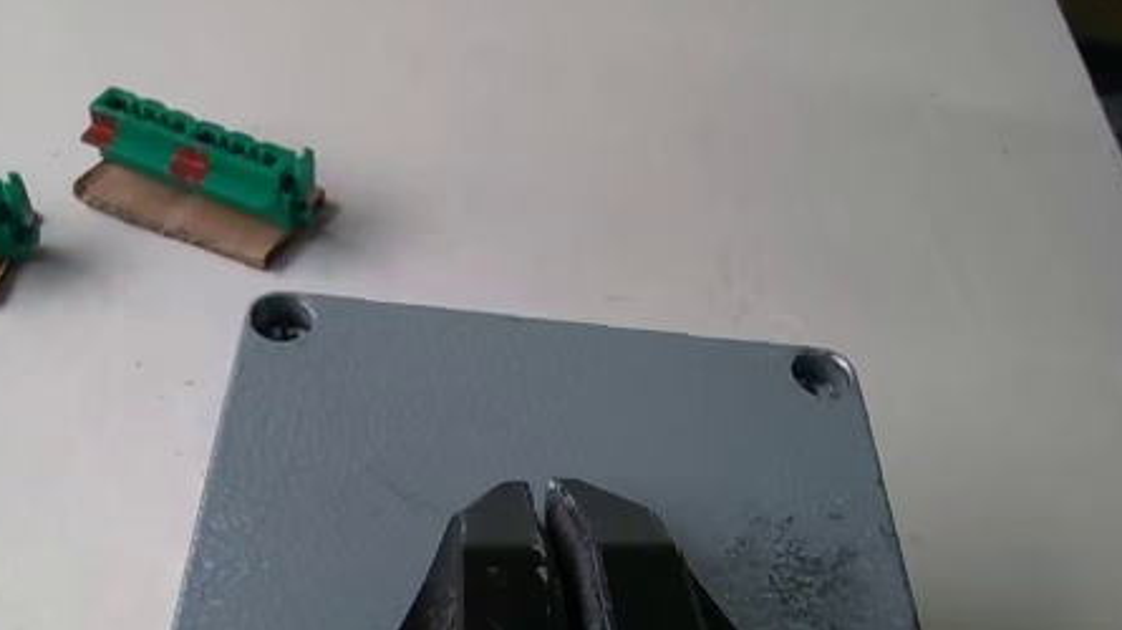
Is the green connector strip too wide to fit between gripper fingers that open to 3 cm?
no
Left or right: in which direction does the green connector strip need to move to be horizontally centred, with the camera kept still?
right
